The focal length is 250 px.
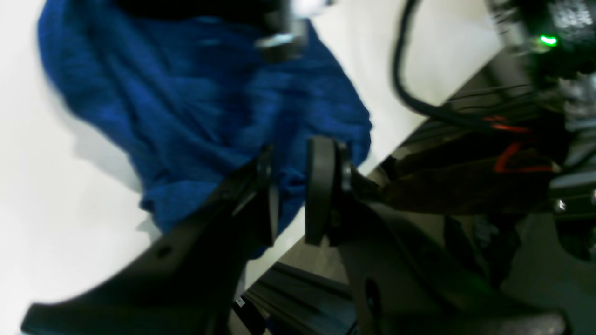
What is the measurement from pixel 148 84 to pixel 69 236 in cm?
10.4

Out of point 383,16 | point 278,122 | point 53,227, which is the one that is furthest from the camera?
point 383,16

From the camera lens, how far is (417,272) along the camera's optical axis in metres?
0.056

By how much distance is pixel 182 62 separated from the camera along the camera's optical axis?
0.602 feet

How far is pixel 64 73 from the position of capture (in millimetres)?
147

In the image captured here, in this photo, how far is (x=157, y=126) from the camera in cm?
16.6

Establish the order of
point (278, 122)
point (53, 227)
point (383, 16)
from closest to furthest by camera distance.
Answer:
point (53, 227) < point (278, 122) < point (383, 16)

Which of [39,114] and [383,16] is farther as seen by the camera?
[383,16]

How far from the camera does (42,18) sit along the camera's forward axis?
145 mm

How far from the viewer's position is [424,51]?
372 millimetres

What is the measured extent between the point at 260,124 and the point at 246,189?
0.120m

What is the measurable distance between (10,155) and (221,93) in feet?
0.412

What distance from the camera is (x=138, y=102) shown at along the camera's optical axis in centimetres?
16.3

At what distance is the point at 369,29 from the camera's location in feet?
1.035

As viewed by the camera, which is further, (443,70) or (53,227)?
(443,70)

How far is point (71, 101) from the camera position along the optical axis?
0.149m

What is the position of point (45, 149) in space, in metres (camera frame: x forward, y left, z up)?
(0.145, 0.150, 0.012)

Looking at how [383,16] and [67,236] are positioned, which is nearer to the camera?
[67,236]

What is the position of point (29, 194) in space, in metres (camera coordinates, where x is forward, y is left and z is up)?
(0.139, 0.153, -0.014)

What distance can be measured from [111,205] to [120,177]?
0.73 inches

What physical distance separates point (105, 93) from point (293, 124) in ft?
0.420

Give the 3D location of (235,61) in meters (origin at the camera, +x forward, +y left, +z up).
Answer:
(0.200, 0.053, 0.086)
